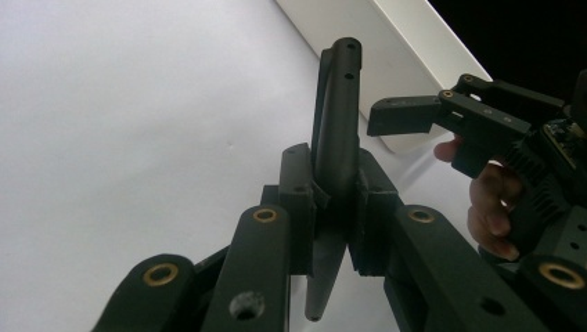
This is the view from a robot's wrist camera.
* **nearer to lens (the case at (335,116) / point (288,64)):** the case at (335,116)
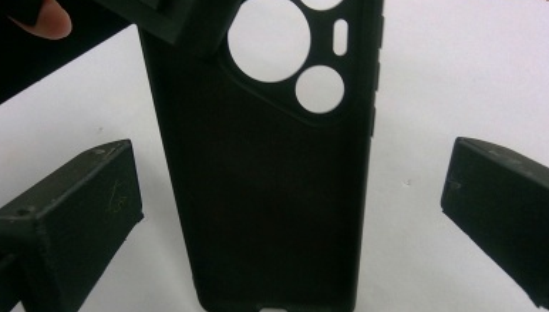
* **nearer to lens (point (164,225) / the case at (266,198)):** the case at (266,198)
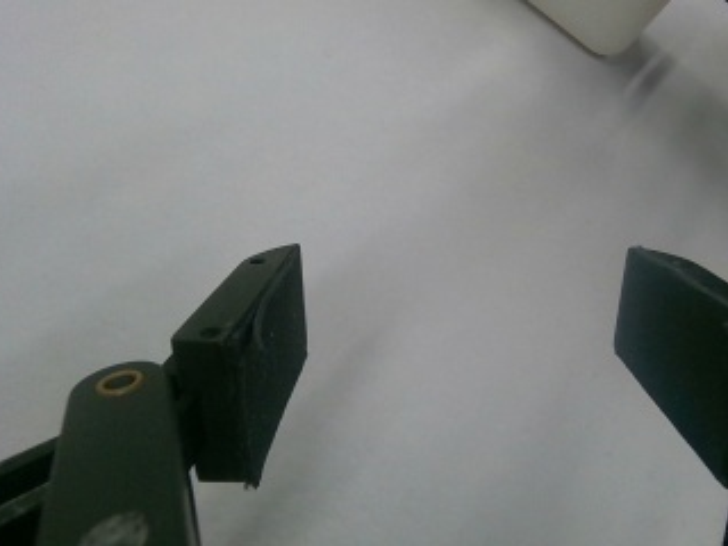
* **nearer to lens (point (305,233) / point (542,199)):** point (305,233)
